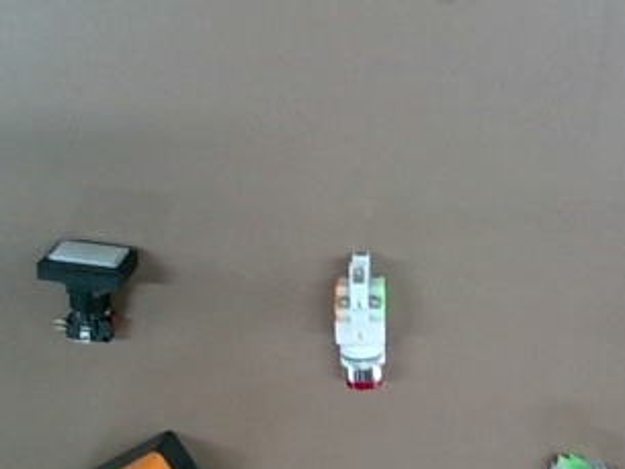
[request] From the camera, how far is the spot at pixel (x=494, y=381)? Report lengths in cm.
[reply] 51.9 cm
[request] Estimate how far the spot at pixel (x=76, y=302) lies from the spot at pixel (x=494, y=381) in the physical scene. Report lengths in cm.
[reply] 26.9 cm
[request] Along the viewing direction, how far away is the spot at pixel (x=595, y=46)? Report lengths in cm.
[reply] 46.1 cm
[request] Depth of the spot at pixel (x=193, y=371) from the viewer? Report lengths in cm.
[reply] 53.8 cm
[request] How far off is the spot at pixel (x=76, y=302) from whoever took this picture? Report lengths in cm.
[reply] 51.1 cm
